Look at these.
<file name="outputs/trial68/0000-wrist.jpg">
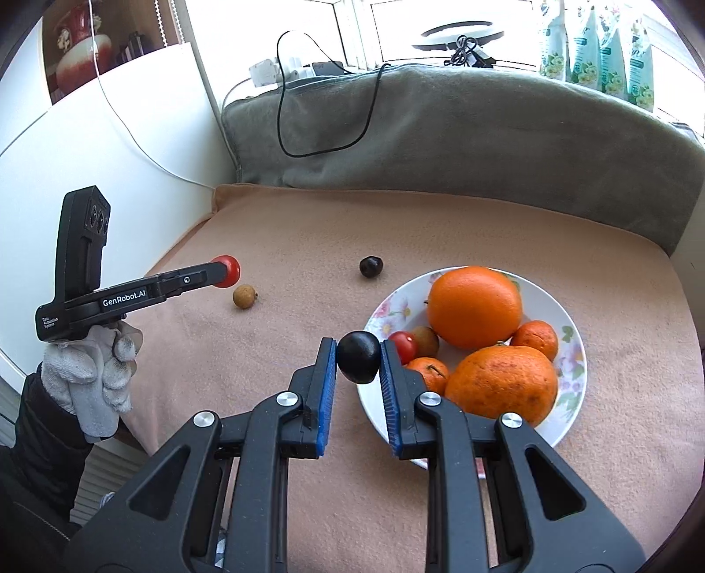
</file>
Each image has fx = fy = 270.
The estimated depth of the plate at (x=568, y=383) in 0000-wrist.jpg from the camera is 5.6 inches.
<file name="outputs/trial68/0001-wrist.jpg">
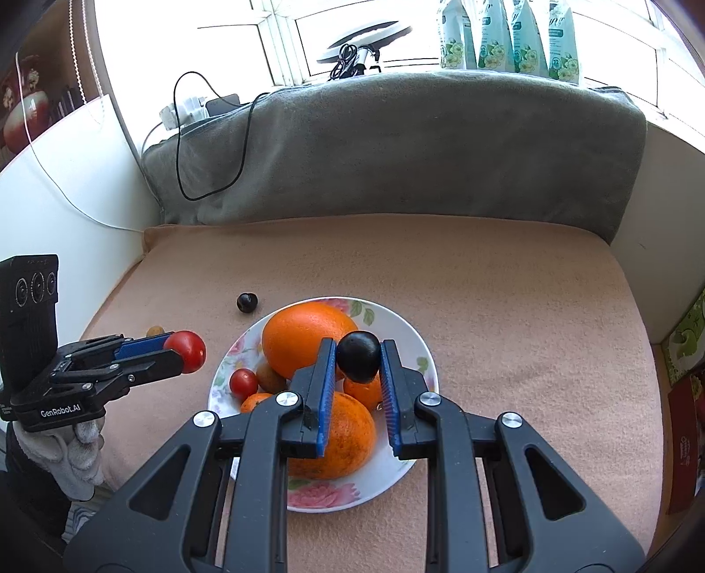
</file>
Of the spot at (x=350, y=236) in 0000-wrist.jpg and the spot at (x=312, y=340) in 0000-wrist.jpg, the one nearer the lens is the spot at (x=312, y=340) in 0000-wrist.jpg.
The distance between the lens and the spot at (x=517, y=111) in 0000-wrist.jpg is 8.9 inches.
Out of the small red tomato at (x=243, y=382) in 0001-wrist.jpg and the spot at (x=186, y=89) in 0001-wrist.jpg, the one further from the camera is the spot at (x=186, y=89) in 0001-wrist.jpg.
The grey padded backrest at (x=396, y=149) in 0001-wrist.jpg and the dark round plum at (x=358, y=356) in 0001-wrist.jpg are 9.5 inches apart.
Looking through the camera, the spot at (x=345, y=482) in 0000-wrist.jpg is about 6.0 inches away.
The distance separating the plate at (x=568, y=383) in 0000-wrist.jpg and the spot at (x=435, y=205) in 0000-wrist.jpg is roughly 11.0 inches.
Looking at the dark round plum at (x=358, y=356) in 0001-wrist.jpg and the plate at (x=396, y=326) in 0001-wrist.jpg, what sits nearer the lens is the dark round plum.
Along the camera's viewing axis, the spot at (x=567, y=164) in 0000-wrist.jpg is 9.3 inches out.
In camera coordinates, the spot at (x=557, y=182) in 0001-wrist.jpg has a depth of 9.2 inches.
